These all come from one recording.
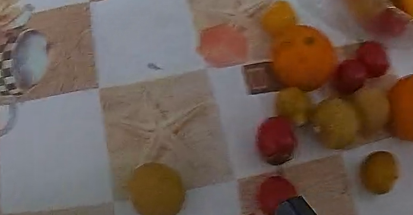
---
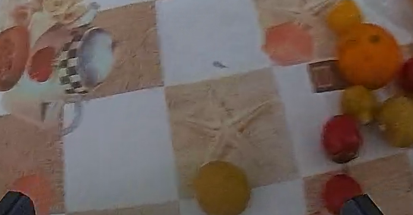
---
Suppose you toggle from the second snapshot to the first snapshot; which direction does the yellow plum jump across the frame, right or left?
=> left
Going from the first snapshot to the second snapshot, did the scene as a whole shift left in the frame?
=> no
